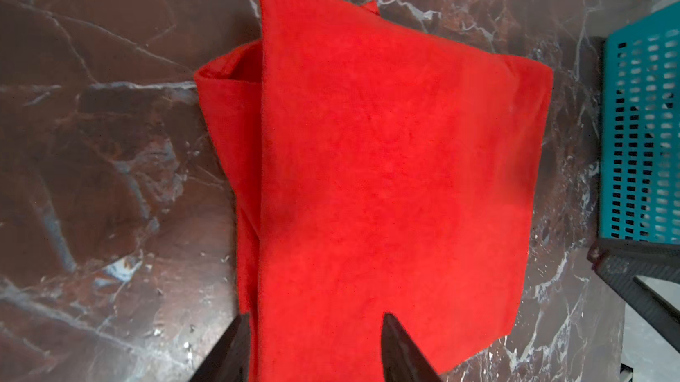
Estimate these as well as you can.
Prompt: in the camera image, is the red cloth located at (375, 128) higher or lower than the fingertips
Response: Higher

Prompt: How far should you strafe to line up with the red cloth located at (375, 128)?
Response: Right 0.035 meters

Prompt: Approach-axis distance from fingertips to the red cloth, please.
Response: 0.085 meters

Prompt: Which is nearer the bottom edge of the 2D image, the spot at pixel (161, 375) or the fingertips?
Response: The spot at pixel (161, 375)

